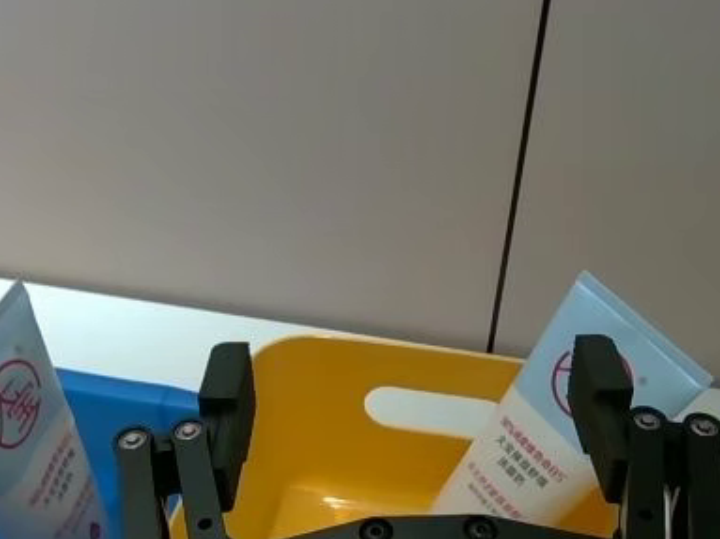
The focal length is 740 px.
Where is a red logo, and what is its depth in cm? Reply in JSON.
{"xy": [14, 389], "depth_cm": 29.6}
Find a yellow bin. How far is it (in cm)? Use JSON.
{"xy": [324, 464], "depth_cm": 43.2}
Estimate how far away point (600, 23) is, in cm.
36.3
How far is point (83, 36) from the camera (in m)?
0.43
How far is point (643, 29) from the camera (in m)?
0.36
